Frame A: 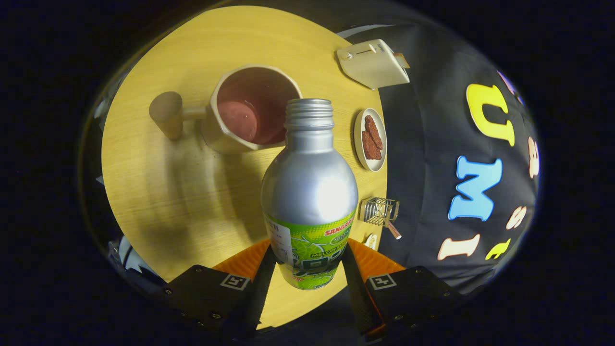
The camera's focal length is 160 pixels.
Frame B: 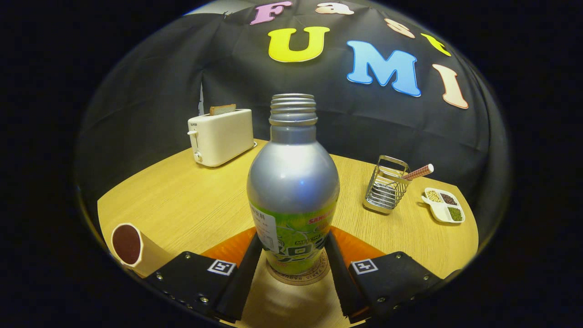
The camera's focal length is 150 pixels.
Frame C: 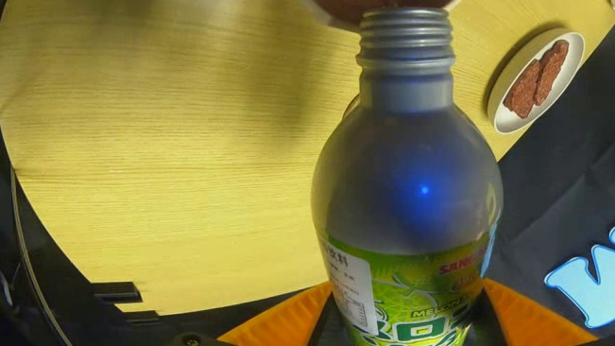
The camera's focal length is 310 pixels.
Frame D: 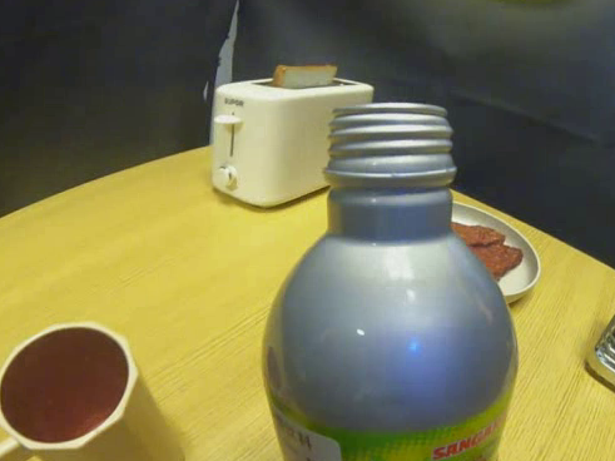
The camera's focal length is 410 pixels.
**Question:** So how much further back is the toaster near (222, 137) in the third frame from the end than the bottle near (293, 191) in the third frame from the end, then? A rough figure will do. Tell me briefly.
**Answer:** 339mm more distance.

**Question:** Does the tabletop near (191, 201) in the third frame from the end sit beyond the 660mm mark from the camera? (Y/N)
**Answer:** N

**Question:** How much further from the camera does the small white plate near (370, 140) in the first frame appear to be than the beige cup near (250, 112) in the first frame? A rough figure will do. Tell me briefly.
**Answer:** Roughly 223mm farther from the camera.

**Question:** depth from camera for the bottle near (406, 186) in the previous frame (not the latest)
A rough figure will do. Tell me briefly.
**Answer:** About 75mm.

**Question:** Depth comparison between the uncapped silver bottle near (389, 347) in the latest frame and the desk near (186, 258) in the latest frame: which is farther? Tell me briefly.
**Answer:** The desk lies farther out.

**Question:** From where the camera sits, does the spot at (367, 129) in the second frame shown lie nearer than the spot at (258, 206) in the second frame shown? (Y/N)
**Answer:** N

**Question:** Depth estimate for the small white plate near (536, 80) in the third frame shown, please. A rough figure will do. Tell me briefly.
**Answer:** It's 346mm away.

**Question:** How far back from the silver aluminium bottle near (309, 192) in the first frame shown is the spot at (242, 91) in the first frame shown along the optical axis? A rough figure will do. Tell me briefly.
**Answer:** I'd say 81mm.

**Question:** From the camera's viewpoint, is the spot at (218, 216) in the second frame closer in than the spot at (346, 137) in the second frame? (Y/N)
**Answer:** Y

